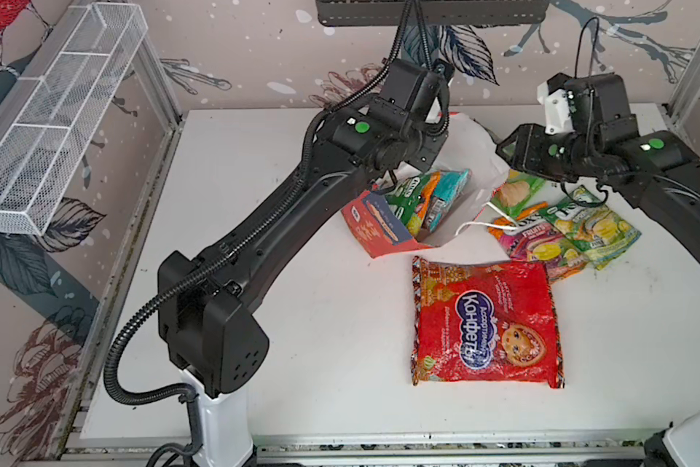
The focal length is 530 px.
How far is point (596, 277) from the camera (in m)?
0.963
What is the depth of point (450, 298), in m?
0.885
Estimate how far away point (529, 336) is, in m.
0.847
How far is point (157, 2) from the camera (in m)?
1.058
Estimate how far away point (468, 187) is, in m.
0.948
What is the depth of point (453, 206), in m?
0.935
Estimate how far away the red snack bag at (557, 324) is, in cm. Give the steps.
Endpoints: (547, 261), (567, 386)
Actual span ≈ 20.4 cm
Span in the image = sqrt((567 - 547)^2 + (386 - 261)^2) = 127 px
Depth = focal length * actual span / span in the image = 530 * 20.4 / 127 = 85.1 cm
